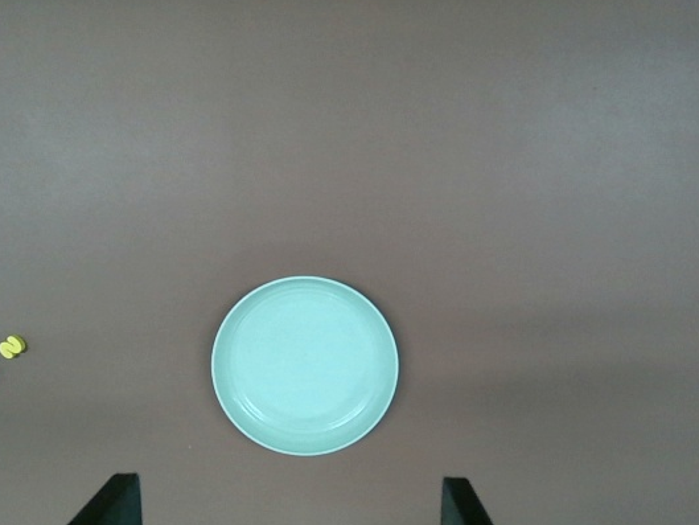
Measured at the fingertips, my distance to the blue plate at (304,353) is 39.7 cm.
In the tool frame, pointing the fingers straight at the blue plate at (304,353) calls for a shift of 1.3 cm to the left and 4.2 cm down.
